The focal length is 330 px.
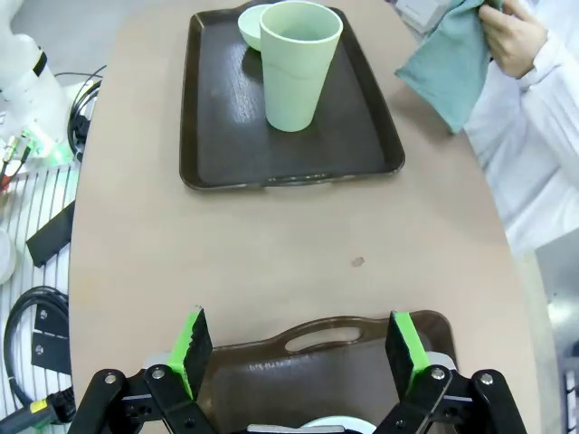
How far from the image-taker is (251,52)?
491mm

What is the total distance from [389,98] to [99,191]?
1.492 feet

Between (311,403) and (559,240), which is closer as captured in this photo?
(311,403)

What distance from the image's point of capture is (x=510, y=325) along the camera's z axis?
361mm

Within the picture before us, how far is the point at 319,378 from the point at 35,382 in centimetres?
49.1

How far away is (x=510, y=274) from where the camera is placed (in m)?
0.388

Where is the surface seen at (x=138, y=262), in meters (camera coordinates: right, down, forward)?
(-0.179, 0.043, 0.358)

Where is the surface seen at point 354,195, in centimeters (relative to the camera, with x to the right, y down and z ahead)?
(8.1, -3.9, 41.1)

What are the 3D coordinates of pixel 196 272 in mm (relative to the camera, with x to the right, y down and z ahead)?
(-106, 52, 360)

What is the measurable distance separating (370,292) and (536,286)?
1.603 m

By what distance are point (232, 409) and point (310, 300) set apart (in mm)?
148

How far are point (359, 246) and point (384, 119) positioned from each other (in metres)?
0.188

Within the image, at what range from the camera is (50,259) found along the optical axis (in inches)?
19.13

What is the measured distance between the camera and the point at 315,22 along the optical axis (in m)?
0.320

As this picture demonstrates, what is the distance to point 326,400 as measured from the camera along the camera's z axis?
0.315m

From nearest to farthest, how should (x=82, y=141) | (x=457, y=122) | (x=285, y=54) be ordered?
1. (x=285, y=54)
2. (x=457, y=122)
3. (x=82, y=141)

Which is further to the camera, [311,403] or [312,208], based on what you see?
[312,208]

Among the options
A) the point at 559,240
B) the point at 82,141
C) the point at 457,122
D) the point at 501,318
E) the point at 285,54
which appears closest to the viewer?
the point at 285,54

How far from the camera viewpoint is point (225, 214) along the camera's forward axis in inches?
15.29

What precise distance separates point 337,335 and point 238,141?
273 millimetres

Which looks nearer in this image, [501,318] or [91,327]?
[91,327]

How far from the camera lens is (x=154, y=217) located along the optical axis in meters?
0.380

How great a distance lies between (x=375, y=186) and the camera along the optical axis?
1.375 feet
